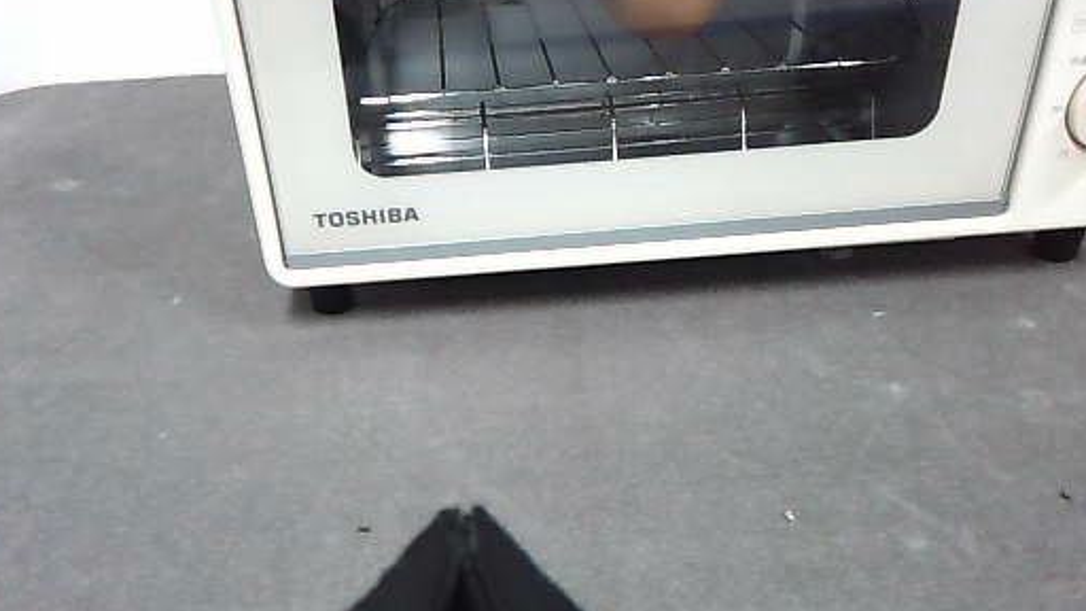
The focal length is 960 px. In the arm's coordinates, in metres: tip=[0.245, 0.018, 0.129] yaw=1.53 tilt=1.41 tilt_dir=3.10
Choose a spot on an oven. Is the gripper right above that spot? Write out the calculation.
Oven: pixel (616, 215)
Going straight down, the gripper lands: below the image
Gap right in the image ≈ 0.059 m
Gap up in the image ≈ 0.274 m
Image right, in the arm's axes = (cos(yaw), sin(yaw)) = (cos(1.53), sin(1.53)) = (0.041, 0.999)
Image up, in the arm's axes = (-sin(yaw), cos(yaw)) = (-0.999, 0.041)
Move = gap right × image right + gap up × image up = 0.059 × (0.041, 0.999) + 0.274 × (-0.999, 0.041) = (-0.271, 0.070) m
New position = tip + move = (0.245, 0.018) + (-0.271, 0.070) = (-0.026, 0.088) m
Length of the move = √((-0.271)² + 0.070²) = 0.280 m
Lined up (within 0.02 m)? 0.280 ≥ 0.02, so no
